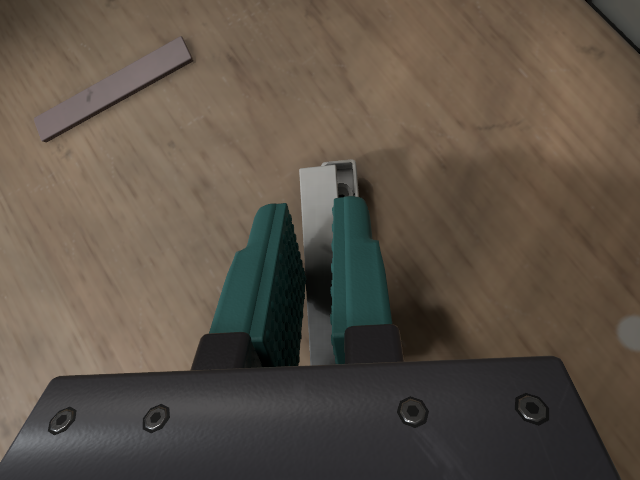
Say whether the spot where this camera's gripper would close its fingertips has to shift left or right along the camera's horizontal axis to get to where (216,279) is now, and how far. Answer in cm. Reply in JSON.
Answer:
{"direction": "left", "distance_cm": 4.8}

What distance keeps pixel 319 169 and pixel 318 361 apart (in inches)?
2.92

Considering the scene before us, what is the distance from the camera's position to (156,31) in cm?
19.8

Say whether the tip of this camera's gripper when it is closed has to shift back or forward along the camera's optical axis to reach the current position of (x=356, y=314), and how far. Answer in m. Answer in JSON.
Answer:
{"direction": "back", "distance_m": 0.050}

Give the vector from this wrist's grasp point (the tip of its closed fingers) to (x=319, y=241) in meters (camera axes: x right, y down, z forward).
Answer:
(0.000, 0.000, 0.012)

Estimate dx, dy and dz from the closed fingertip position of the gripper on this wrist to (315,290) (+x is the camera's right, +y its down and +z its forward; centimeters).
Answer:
(-0.1, 1.8, 1.0)

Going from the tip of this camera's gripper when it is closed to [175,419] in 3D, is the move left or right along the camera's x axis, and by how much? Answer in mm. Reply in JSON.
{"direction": "left", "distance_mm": 24}

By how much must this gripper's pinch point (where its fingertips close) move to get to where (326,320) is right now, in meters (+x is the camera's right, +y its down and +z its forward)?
(0.003, 0.029, 0.008)

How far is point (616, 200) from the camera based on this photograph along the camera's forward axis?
15.6cm

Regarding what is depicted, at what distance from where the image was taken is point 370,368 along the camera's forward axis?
6.5 centimetres

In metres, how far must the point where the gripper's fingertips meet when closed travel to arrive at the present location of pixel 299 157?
0.06

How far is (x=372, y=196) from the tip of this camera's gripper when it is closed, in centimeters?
5.0

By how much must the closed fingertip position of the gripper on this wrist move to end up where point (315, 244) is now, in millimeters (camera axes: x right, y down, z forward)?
(-1, 1, 12)

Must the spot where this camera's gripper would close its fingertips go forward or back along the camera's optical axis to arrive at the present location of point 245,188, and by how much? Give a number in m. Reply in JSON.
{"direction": "forward", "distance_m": 0.048}

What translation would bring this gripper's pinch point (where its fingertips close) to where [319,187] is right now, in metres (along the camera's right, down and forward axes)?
(0.000, -0.022, 0.015)

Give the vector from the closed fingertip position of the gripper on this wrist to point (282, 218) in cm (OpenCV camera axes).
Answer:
(-1.1, -0.8, -1.8)

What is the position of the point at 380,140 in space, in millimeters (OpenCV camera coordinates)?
(28, -47, 173)

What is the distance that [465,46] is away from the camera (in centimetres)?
17.4
